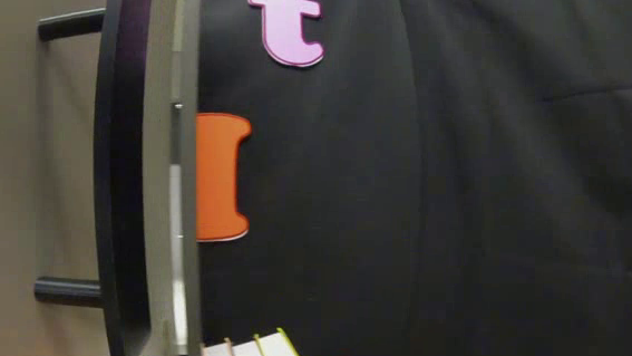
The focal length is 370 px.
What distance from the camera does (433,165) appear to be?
802 millimetres

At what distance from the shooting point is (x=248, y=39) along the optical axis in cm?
68.8

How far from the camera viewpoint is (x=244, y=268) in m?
0.646

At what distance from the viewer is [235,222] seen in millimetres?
629

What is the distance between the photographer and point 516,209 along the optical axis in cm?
63.9

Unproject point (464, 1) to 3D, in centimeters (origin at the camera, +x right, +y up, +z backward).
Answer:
(39.7, 49.7, -73.4)

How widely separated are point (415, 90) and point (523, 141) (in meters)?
0.301

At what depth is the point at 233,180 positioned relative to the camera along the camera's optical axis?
0.633 m

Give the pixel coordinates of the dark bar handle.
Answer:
[119, 159]

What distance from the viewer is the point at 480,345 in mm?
636

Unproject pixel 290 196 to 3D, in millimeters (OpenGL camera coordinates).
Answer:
(-49, -42, -690)

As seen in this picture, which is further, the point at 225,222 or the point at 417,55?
the point at 417,55

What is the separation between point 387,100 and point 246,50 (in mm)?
334

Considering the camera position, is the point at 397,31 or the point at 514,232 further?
the point at 397,31

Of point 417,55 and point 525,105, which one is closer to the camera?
point 525,105

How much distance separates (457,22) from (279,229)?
711 millimetres

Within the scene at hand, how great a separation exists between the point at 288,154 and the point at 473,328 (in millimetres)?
580

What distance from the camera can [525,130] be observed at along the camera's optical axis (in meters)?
0.631
